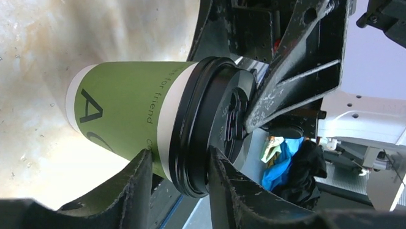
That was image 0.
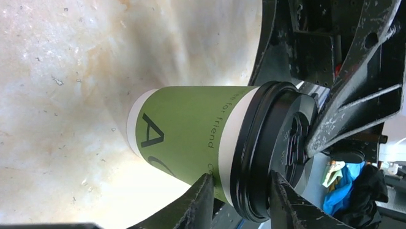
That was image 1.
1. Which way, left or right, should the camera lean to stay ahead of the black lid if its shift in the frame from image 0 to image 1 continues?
right
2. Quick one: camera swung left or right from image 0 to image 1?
left
